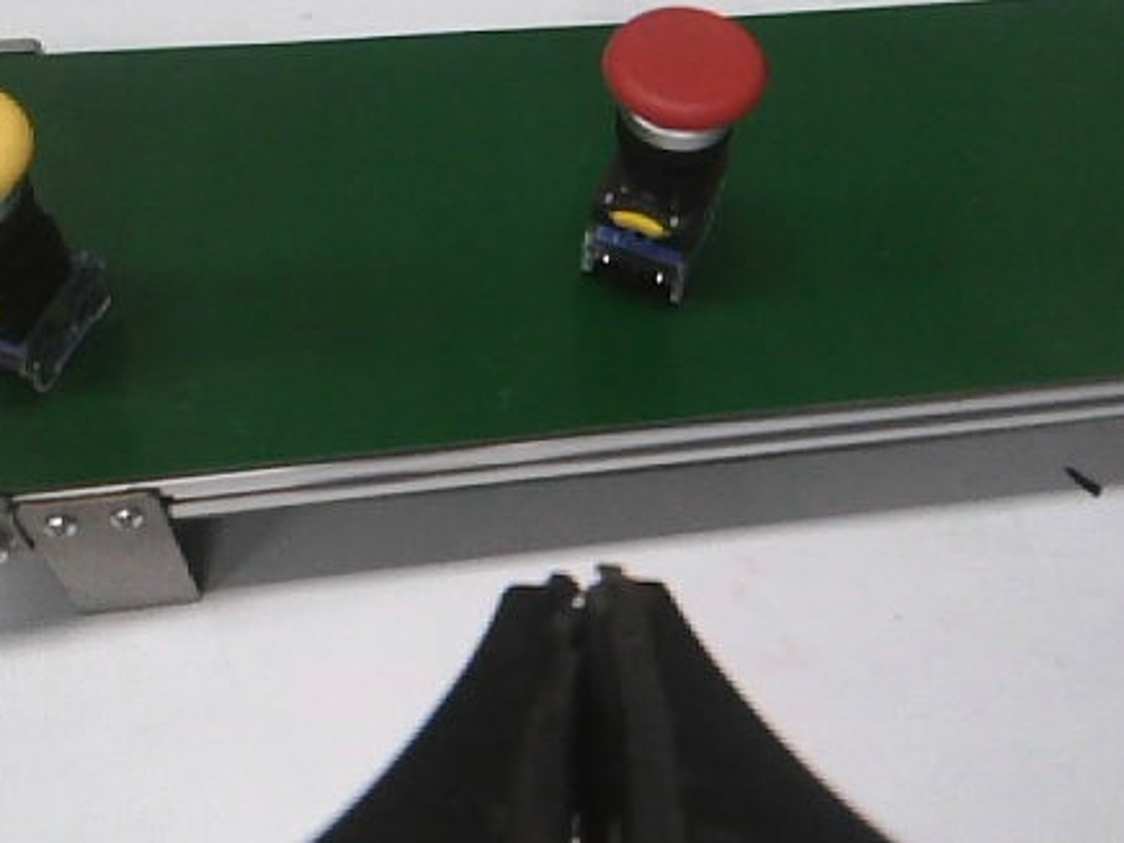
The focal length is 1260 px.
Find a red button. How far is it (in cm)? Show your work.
Location: (687, 70)
Edges: (604, 69), (766, 69)
Apparent span = 766 - 604 = 162 px
True span: about 4.0 cm
Depth = focal length * true span / apparent span = 1260 * 4.0 / 162 = 31.1 cm
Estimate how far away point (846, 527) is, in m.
0.40
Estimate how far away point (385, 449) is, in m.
0.32
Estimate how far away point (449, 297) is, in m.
0.35
